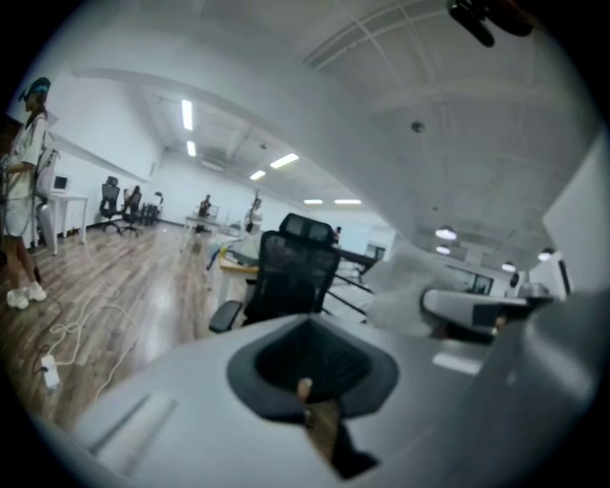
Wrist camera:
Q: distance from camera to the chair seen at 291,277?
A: Roughly 84.0 centimeters.
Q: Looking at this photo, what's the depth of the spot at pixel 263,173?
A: Around 508.1 centimeters.
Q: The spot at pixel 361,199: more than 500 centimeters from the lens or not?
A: nope
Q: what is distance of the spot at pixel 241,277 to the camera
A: The depth is 78.8 centimeters.
